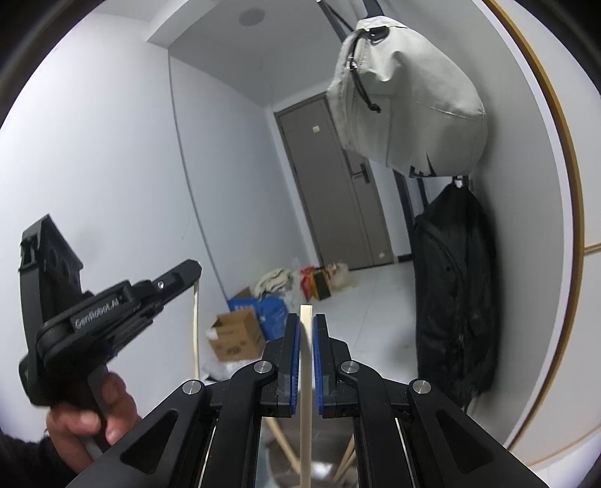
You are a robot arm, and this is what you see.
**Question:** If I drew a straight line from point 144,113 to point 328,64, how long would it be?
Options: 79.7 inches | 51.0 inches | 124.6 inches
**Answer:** 79.7 inches

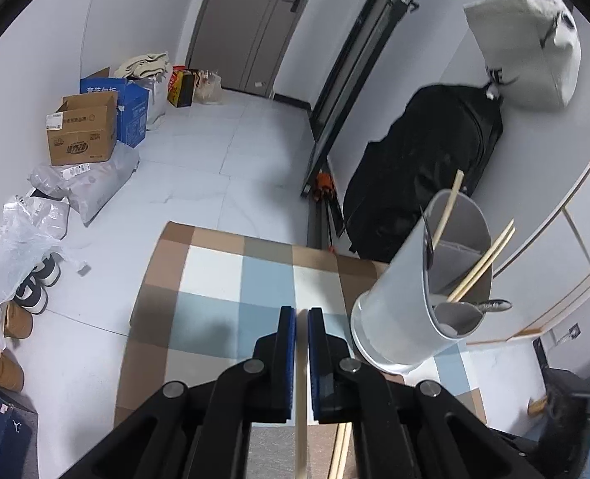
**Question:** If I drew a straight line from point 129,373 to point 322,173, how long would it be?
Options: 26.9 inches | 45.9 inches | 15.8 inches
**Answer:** 45.9 inches

